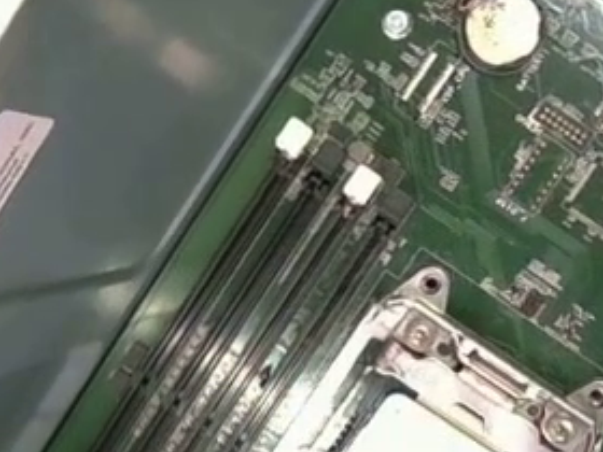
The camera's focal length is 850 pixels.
1. Compare the depth of point (248, 272) and point (67, 121). Which is farther? Format: JSON
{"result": "point (248, 272)"}
2. How much distance separates the camera from point (18, 319) (mm)? Format: JSON
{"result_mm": 180}
3. Is point (59, 360) less than 170 millimeters away from where the picture was taken? Format: JSON
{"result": false}
4. How far into the scene is point (530, 39), counting from the camera (mm)? Format: JSON
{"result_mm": 222}
5. distance from camera to point (390, 373) (mm)? Format: JSON
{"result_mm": 229}
6. Please report the distance between the lens and point (586, 52). Answer in mm. Format: JSON
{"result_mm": 226}
7. Say how far point (390, 373) is from point (67, 121). Answer in mm. Format: JSON
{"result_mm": 118}
